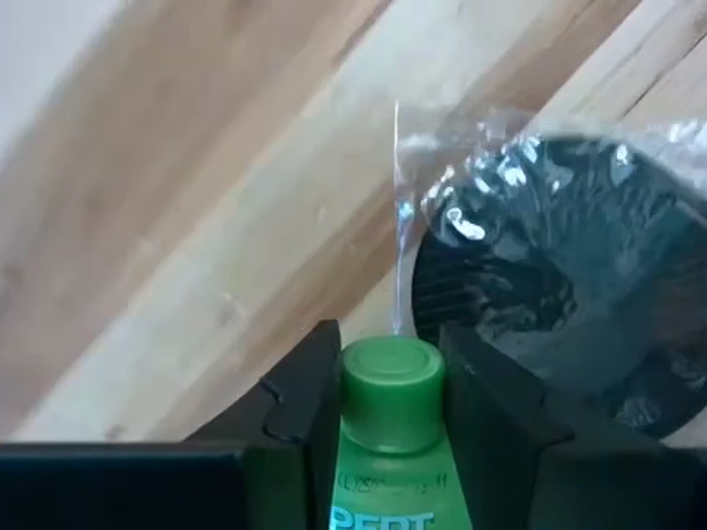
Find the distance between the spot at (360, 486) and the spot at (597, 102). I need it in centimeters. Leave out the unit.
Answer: 10.6
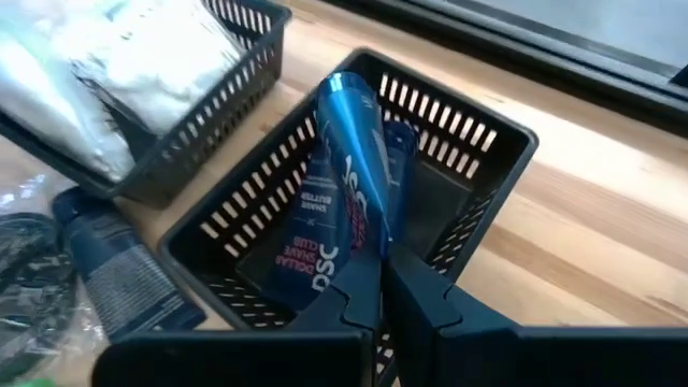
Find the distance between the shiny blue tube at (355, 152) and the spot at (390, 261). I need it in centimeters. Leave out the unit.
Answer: 4.4
